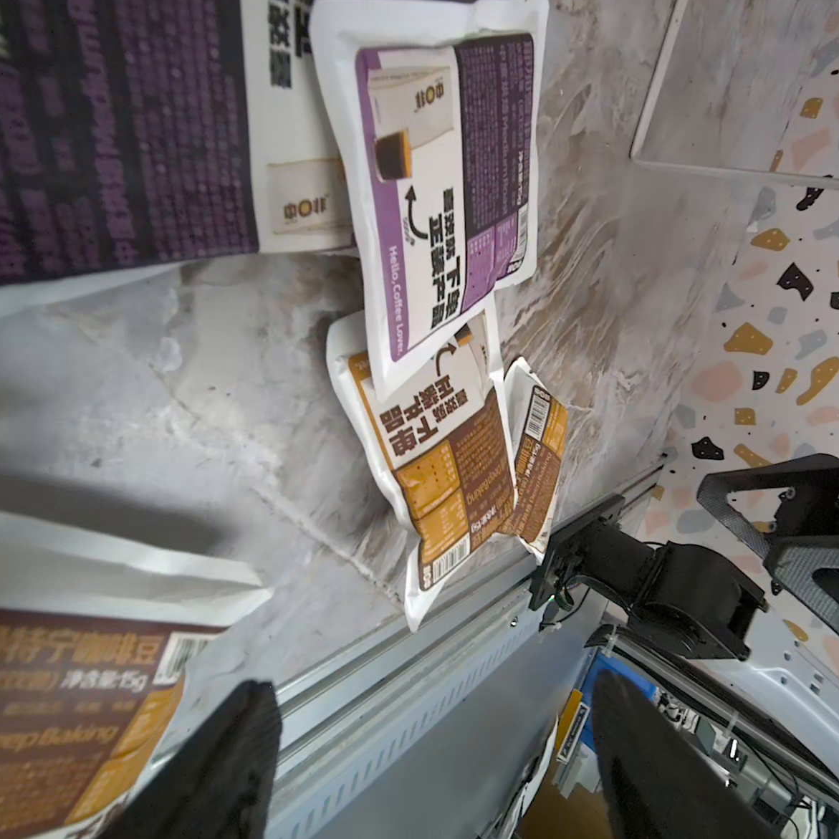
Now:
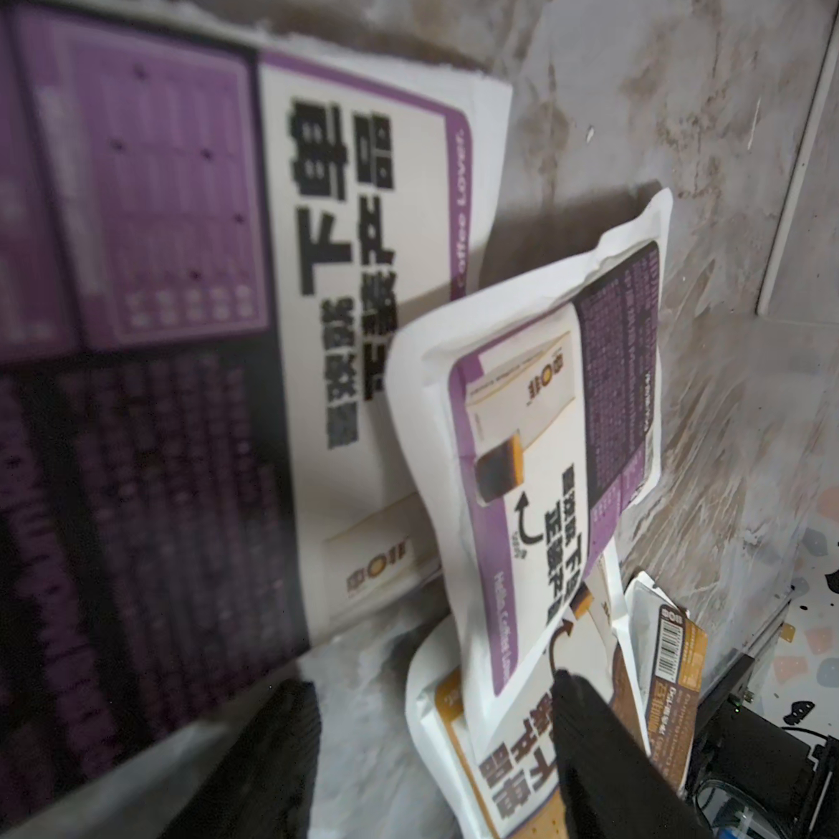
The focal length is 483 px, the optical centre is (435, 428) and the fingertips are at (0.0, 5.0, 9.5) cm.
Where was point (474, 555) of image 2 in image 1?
[375, 224]
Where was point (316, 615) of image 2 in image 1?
[263, 224]
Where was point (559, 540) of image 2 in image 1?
[441, 250]
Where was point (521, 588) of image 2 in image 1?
[411, 272]
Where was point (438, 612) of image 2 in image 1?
[353, 304]
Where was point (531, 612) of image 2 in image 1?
[419, 300]
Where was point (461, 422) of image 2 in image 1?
[364, 102]
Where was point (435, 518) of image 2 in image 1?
[349, 182]
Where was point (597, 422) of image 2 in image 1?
[473, 164]
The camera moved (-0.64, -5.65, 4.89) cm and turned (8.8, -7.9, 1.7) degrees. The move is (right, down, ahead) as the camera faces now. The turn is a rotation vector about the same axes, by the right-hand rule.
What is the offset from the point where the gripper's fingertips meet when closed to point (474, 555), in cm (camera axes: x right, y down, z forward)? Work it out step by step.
In image 1: (375, 224)
Lens distortion: small, but non-square pixels can throw off triangulation
Depth: about 9.6 cm
Right of the camera = (x - centre x) * depth / focal length = (474 - 435) * 9.6 / 483 = 0.8 cm
Down from the camera = (y - centre y) * depth / focal length = (555 - 428) * 9.6 / 483 = 2.5 cm
From the fingertips = (right, down, depth) - fingertips = (0.8, 2.5, 9.6) - (0.0, 5.0, 9.5) = (0.8, -2.5, 0.1) cm
Would the fingertips close on that exact spot? no
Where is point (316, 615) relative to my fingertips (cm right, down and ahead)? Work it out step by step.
In image 1: (263, 224)
Lens distortion: small, but non-square pixels can throw off triangulation
Depth: about 8.0 cm
Right of the camera: about -2.0 cm
Down from the camera: about 2.9 cm
From the fingertips = (right, down, depth) - fingertips = (-2.0, 2.9, 8.0) - (0.0, 5.0, 9.5) = (-2.0, -2.1, -1.5) cm
Would the fingertips close on that exact spot? no
